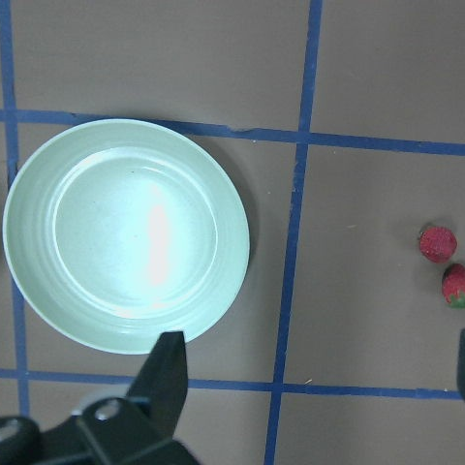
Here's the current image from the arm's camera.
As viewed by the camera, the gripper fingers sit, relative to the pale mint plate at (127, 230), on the right.
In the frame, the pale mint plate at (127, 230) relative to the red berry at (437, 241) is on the left.
